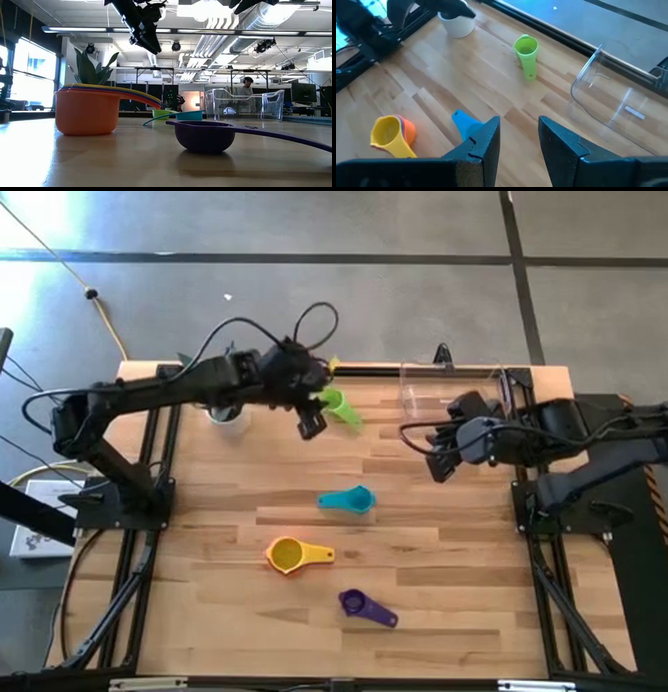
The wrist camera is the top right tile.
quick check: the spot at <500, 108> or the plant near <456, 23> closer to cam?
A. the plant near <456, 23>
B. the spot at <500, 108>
B.
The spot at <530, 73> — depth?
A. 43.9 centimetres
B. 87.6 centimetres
A.
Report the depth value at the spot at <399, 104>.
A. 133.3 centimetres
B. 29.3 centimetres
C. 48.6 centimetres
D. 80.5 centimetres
C.
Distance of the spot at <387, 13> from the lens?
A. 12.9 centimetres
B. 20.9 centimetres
B.
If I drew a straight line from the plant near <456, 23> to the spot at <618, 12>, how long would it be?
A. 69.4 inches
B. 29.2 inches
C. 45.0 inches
A.
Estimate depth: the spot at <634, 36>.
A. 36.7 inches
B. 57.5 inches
B.
